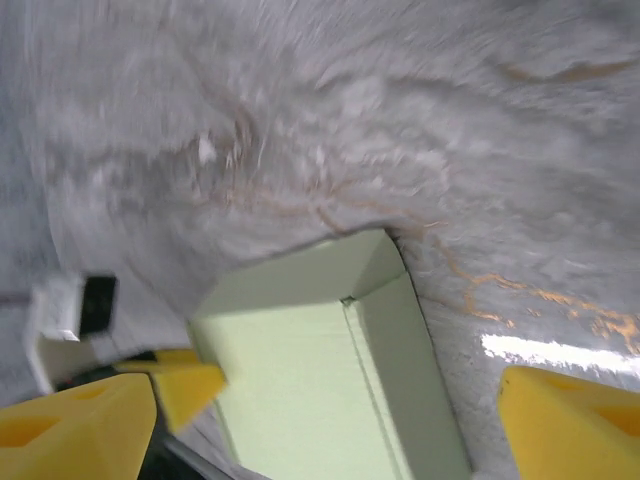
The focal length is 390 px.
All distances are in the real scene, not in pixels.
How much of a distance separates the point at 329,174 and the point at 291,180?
2.8 cm

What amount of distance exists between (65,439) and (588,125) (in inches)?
5.93

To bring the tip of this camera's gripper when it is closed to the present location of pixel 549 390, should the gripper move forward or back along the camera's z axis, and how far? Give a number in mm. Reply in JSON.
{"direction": "back", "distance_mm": 17}

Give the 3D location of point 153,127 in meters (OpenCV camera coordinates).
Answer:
(-0.132, -0.089, 0.306)

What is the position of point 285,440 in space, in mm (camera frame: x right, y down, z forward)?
(-19, 106, 206)

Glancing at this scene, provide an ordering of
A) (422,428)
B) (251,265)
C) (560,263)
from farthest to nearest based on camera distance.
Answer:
1. (251,265)
2. (422,428)
3. (560,263)

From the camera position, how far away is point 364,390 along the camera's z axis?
15.3cm

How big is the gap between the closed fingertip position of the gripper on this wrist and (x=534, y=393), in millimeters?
45

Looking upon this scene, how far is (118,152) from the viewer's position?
36.6 cm

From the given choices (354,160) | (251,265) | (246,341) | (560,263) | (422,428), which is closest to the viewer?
(560,263)

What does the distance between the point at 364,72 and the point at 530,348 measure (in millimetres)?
129

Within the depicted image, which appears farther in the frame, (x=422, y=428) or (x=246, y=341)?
(x=246, y=341)

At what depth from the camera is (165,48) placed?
10.49 inches

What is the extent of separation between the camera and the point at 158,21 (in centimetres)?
26.5

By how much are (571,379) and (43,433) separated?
101 millimetres

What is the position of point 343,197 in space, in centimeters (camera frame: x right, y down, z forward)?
(1.1, -2.1, 19.0)

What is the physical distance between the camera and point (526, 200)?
134mm

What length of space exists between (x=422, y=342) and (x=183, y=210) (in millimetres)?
214

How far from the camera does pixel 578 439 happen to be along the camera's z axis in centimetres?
6.6

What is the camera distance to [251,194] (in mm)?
240

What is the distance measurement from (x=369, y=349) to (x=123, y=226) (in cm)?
34.3

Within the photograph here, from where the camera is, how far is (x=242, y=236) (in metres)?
0.26

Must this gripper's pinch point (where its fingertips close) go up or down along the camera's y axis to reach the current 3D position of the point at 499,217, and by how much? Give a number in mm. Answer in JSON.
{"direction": "up", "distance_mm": 44}

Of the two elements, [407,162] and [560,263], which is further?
[407,162]

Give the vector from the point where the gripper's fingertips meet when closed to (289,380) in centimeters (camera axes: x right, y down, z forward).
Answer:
(-1.6, 3.2, 9.5)

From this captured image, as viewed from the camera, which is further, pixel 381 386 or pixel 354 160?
pixel 354 160

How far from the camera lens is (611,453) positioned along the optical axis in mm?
59
